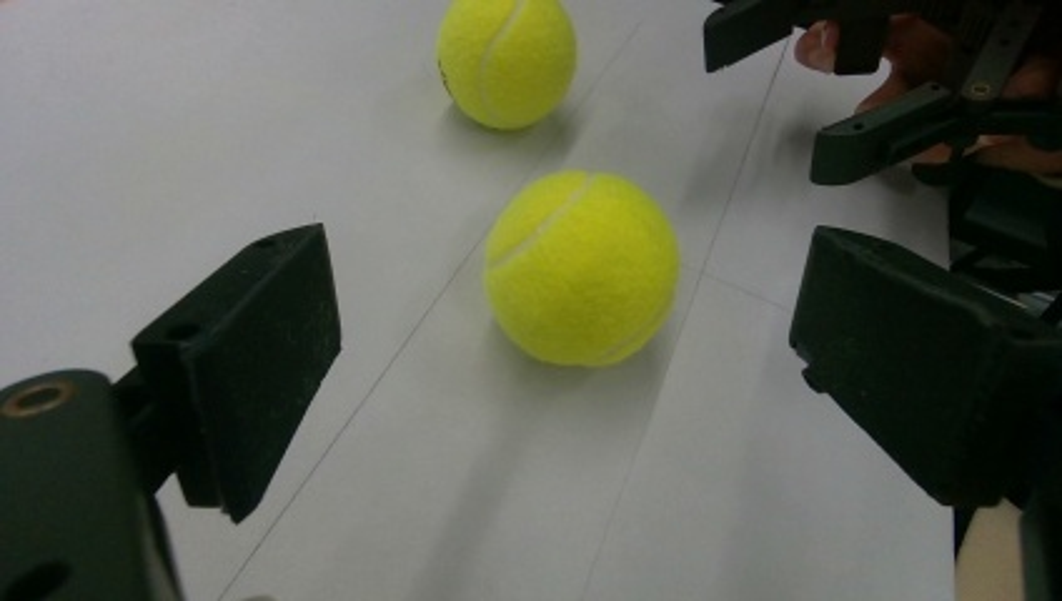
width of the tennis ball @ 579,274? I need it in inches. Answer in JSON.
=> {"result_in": 2.4}
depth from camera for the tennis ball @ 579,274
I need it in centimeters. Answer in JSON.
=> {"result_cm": 15.8}
